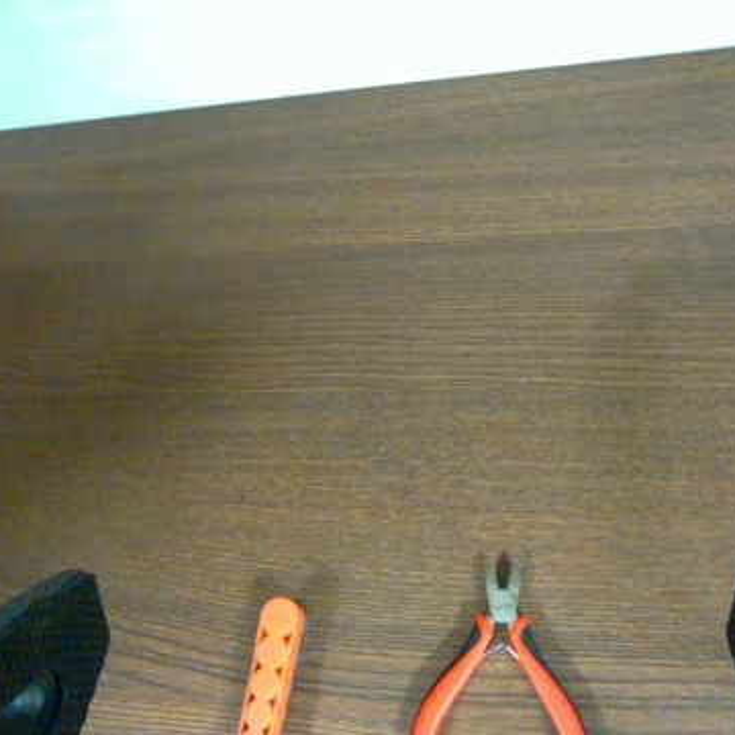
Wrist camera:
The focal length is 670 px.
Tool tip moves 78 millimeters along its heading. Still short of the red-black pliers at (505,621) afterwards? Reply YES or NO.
YES.

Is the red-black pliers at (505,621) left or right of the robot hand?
Right.

